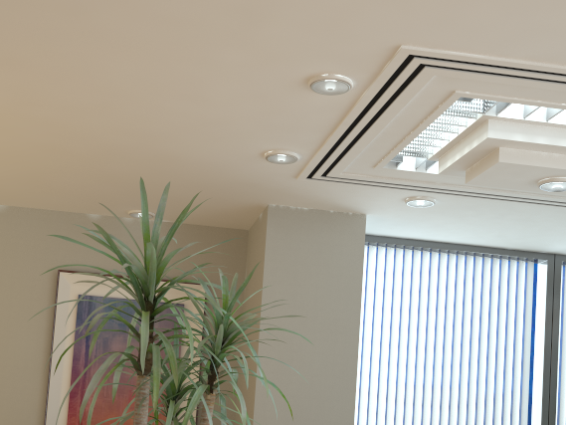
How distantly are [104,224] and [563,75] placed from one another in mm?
4357

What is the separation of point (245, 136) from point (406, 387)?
3.25m

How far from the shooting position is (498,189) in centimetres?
628

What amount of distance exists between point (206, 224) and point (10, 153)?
2145mm

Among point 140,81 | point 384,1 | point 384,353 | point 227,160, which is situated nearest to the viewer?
point 384,1

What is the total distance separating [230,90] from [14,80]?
117cm

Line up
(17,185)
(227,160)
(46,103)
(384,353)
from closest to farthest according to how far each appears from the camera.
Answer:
(46,103)
(227,160)
(17,185)
(384,353)

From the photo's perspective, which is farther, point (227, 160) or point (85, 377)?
point (85, 377)

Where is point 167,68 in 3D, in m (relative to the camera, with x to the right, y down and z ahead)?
(-0.59, -0.72, 4.54)

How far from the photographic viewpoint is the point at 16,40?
14.1 feet

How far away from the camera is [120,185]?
6.68 meters

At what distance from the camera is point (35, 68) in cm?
462

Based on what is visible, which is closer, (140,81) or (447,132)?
(140,81)

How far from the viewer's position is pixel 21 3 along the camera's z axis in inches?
155

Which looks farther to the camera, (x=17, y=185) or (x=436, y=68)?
(x=17, y=185)

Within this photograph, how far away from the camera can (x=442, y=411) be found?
25.1ft

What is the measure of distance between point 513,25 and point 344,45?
73 centimetres

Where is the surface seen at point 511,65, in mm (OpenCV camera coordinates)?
(1047, -662, 4310)

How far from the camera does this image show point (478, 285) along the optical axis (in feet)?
26.3

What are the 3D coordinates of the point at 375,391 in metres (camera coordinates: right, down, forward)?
(0.81, 1.55, 7.59)

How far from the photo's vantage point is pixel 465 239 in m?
7.75

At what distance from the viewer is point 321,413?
263 inches

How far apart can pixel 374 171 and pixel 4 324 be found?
342 cm
